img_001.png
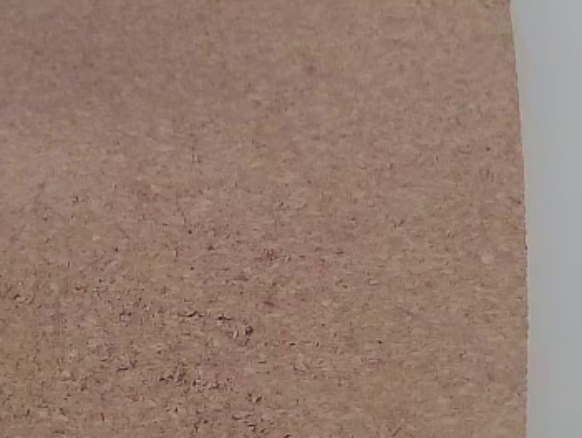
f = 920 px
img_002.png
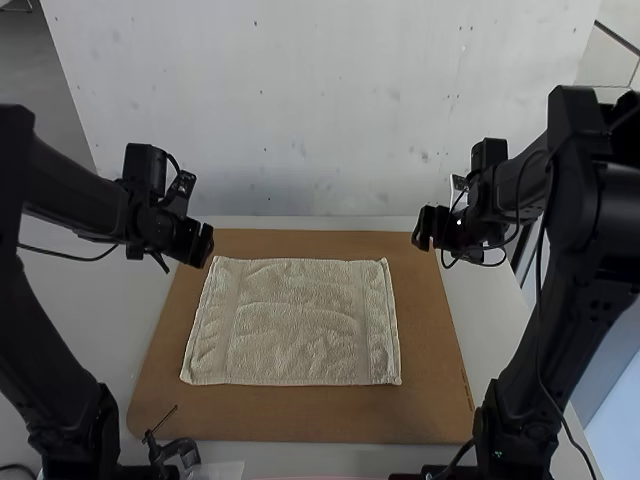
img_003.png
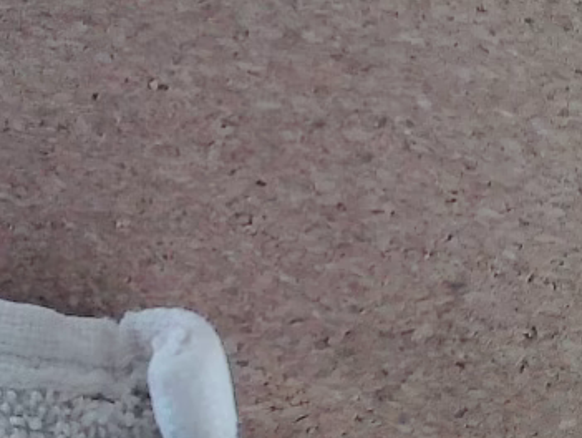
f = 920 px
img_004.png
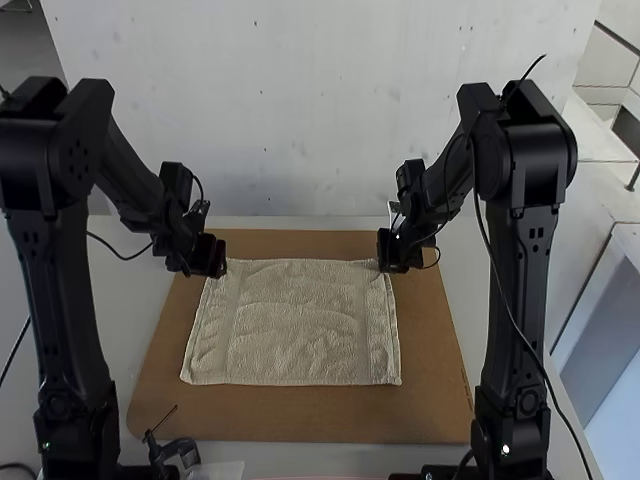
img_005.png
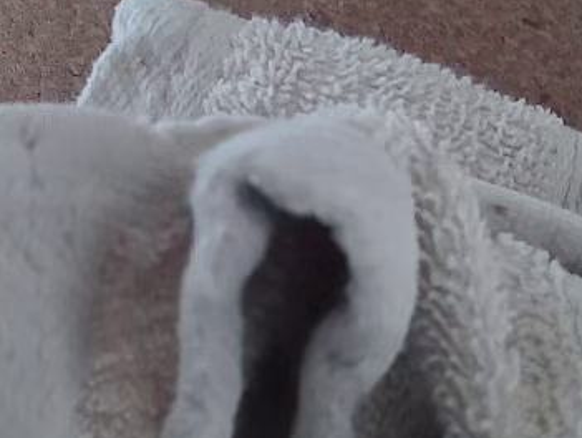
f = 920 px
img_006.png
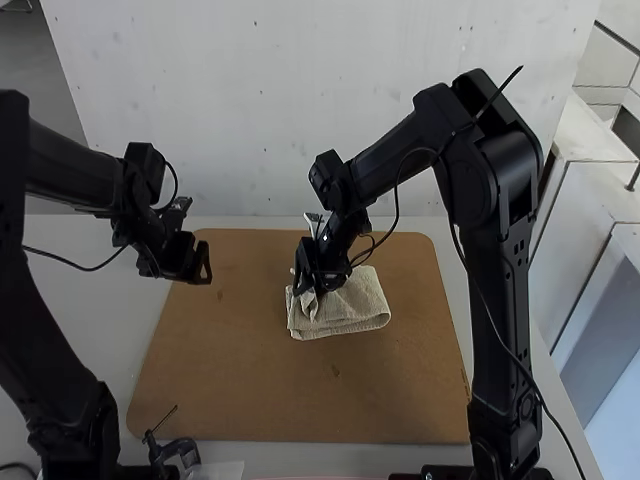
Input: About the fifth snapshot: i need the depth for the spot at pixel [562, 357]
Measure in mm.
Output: Roughly 96 mm
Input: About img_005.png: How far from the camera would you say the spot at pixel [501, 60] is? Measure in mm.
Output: Roughly 131 mm
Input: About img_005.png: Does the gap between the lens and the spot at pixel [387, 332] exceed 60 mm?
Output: Yes
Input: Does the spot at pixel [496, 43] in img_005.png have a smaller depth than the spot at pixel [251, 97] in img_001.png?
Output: Yes
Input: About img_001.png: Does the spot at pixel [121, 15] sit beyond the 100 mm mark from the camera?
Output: Yes
